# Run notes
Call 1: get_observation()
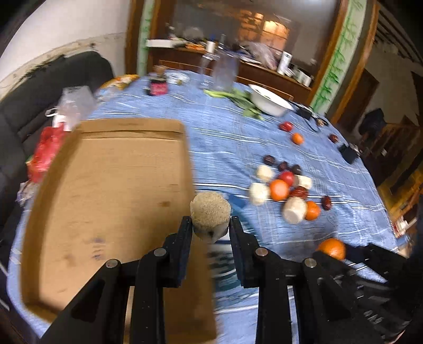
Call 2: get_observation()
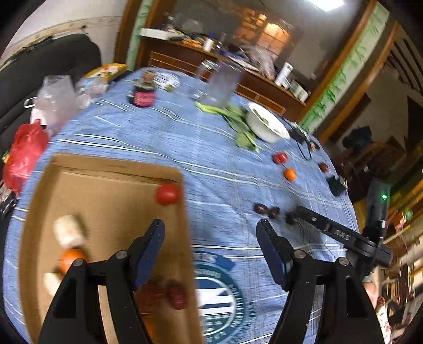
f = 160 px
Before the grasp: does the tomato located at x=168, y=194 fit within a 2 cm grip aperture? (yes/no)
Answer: No.
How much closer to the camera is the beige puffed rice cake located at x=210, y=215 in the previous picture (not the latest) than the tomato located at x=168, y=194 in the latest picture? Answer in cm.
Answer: 9.4 cm.
